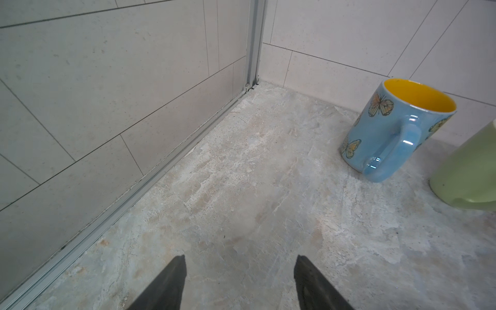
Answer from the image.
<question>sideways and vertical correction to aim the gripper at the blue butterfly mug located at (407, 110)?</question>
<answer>Right 19.9 cm, up 5.0 cm</answer>
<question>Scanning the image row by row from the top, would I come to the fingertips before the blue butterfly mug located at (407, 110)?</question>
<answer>No</answer>
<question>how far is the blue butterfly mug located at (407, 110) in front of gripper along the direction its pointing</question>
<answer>14.5 cm</answer>
